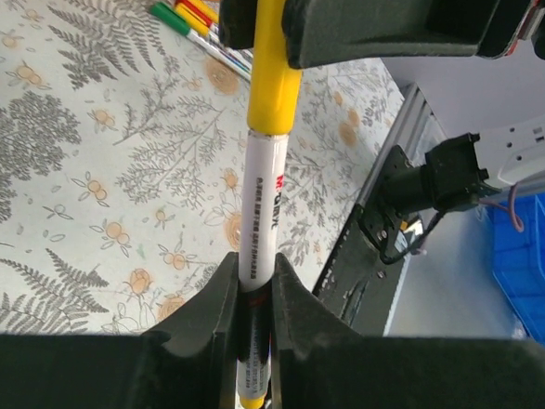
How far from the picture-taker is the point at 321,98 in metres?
0.555

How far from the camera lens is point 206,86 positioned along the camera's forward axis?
1.346ft

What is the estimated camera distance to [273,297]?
9.8 centimetres

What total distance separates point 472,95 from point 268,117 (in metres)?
0.804

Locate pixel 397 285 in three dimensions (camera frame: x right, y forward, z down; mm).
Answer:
(174, 560, 113)

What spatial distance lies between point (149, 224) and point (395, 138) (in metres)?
0.478

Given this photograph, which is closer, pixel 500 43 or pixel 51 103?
pixel 500 43

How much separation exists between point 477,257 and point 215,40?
65.2 cm

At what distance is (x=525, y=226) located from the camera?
80.8 centimetres

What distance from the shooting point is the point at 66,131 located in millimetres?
298

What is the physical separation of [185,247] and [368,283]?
26.7cm

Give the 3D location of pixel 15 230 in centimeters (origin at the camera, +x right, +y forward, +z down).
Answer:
(-17.0, 25.8, 1.7)

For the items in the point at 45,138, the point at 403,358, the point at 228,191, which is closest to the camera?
the point at 403,358

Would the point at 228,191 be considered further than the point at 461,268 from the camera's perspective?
No

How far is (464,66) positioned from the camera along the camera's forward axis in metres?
0.744

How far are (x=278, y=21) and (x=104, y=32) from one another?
324 millimetres

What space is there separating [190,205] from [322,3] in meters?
0.298

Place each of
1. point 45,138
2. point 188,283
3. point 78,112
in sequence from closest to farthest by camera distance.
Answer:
point 45,138 < point 78,112 < point 188,283

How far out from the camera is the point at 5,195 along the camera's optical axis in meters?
0.259

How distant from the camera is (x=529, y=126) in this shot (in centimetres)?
44.8

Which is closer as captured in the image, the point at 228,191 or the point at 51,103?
the point at 51,103

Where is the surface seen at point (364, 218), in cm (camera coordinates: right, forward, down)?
(12.2, 53.8, 1.9)

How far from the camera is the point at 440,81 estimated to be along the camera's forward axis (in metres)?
0.778
